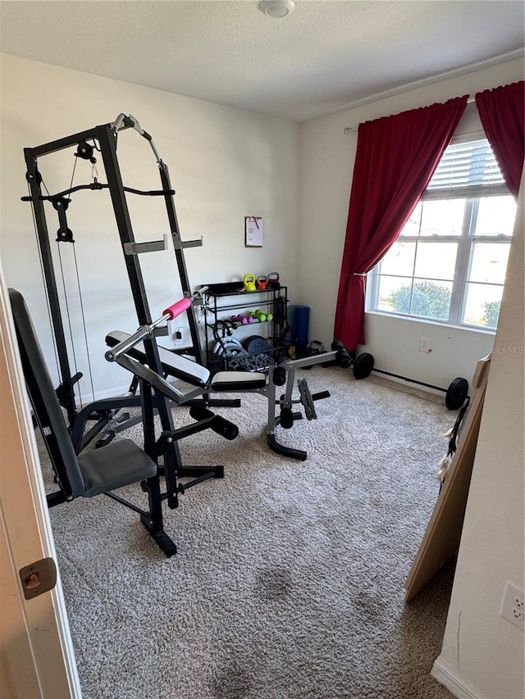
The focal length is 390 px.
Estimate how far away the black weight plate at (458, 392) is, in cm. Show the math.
Edge pixels: (464, 378), (448, 410)
True size ≈ 29.2 cm
Apparent size = √((464 − 448)² + (410 − 378)²) = 36 px
Distance from the camera = focal length × true size ÷ apparent size = 390 × 29.2 ÷ 36 = 316.3 cm
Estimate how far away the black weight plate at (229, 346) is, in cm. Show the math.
Edge pixels: (213, 348), (243, 348)
True size ≈ 29.1 cm
Apparent size = 243 − 213 = 30 px
Distance from the camera = focal length × true size ÷ apparent size = 390 × 29.1 ÷ 30 = 378.3 cm
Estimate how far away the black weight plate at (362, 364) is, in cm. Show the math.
Edge pixels: (363, 352), (363, 379)
True size ≈ 26.6 cm
Apparent size = 379 − 352 = 27 px
Distance from the camera = focal length × true size ÷ apparent size = 390 × 26.6 ÷ 27 = 384.2 cm
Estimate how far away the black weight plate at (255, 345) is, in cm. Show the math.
Edge pixels: (242, 345), (270, 345)
True size ≈ 29.4 cm
Apparent size = 270 − 242 = 28 px
Distance from the camera = focal length × true size ÷ apparent size = 390 × 29.4 ÷ 28 = 409.5 cm
